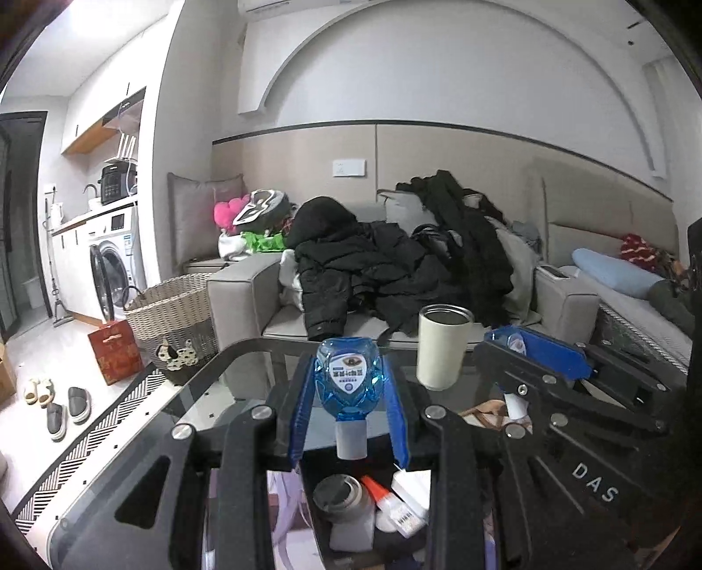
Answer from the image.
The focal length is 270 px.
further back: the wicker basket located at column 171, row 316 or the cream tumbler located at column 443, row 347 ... the wicker basket
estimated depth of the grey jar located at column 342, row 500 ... 20.4 centimeters
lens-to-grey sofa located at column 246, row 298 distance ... 77.9 centimeters
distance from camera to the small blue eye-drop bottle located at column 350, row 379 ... 10.9 centimeters
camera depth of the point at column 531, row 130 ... 111.0 centimeters
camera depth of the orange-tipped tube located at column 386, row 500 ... 20.6 centimeters
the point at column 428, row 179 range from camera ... 109.9 centimeters
